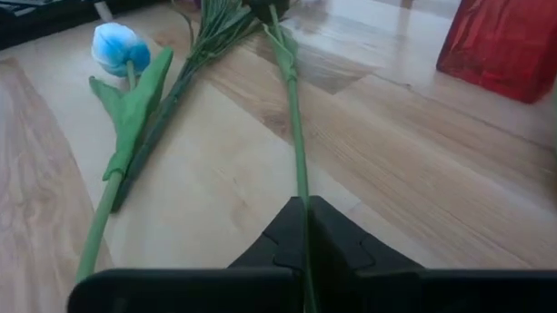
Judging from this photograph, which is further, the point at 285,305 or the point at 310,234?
the point at 310,234

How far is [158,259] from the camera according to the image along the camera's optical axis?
136 mm

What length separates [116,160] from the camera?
170 mm

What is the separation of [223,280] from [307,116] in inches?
6.55

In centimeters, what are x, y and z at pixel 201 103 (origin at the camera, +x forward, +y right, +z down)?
(22.1, -5.8, -4.0)

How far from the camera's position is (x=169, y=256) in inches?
5.39

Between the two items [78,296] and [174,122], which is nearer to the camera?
[78,296]

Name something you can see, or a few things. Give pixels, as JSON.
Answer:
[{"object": "blue-white tulip", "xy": [119, 45]}, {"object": "long green stem", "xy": [294, 111]}]

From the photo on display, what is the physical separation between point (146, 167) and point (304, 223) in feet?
0.433

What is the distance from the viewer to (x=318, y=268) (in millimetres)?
85

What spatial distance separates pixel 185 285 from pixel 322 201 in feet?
0.233

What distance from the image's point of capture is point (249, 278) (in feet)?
0.115

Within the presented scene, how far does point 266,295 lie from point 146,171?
16.3 cm

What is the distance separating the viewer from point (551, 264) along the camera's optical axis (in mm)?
114

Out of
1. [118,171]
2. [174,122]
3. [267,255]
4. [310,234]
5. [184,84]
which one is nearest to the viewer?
[267,255]

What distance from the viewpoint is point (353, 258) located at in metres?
0.063

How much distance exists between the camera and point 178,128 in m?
0.204

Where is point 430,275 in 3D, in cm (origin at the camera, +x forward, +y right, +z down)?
(3.5, 1.8, 1.4)
